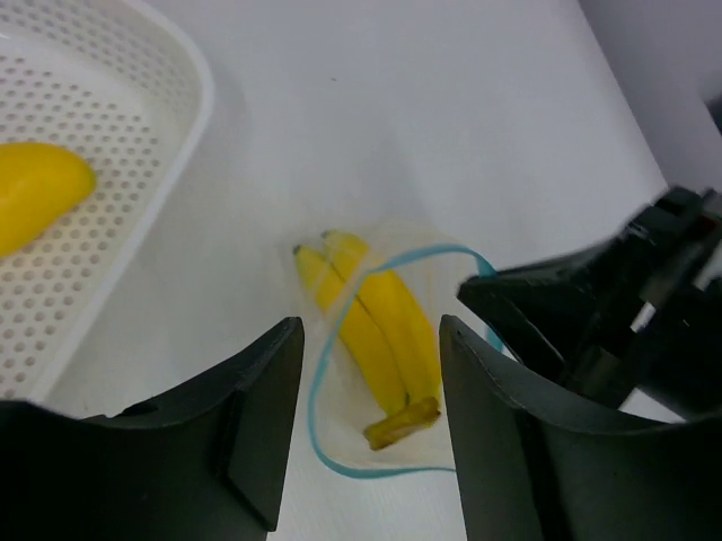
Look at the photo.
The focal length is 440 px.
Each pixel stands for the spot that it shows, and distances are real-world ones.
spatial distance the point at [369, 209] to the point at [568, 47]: 17.1 inches
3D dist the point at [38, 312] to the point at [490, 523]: 13.7 inches
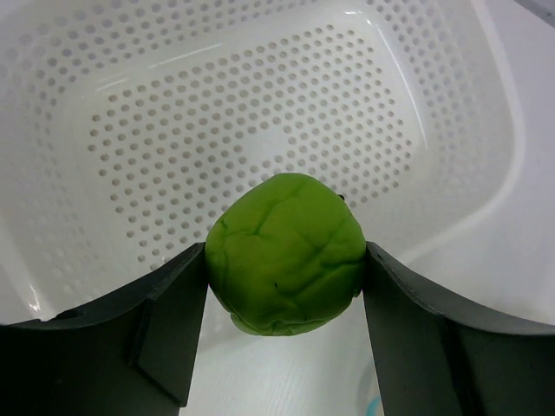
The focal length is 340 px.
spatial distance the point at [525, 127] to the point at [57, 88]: 17.4 inches
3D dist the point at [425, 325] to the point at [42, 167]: 10.9 inches
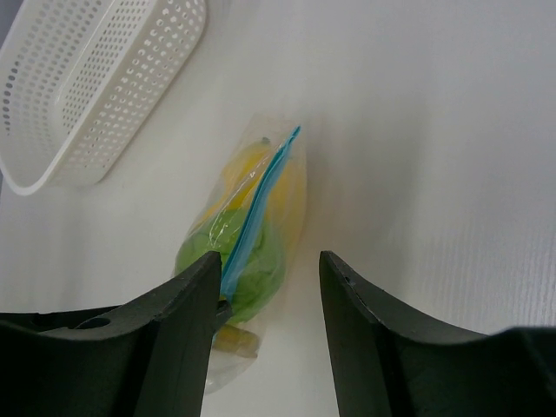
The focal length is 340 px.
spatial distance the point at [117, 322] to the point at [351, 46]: 12.0 inches
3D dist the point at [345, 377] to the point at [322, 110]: 10.1 inches
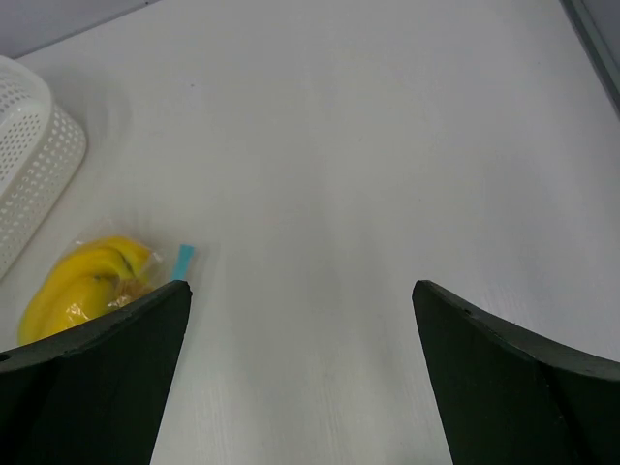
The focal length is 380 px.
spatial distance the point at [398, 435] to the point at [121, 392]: 12.4 inches
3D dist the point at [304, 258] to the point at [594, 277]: 10.7 inches
